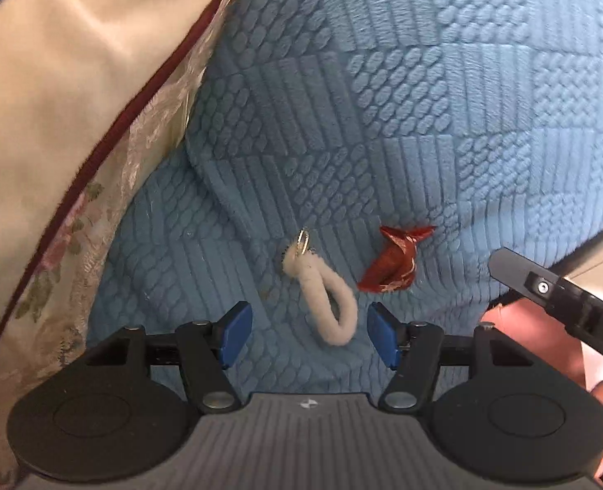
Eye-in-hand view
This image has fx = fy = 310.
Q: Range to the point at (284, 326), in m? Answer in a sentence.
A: The camera sees the point at (284, 326) at a depth of 0.200 metres.
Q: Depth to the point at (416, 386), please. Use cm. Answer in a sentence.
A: From where the picture was taken, the point at (416, 386) is about 6.5 centimetres away.
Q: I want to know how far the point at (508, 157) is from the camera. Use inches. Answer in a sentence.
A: The range from the camera to the point at (508, 157) is 7.3 inches.
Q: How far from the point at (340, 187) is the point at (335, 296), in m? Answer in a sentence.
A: Measured point to point, the point at (335, 296) and the point at (340, 187) are 0.079 metres apart.
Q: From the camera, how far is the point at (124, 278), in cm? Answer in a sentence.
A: The range from the camera to the point at (124, 278) is 16.3 centimetres.
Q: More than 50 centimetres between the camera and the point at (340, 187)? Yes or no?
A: no
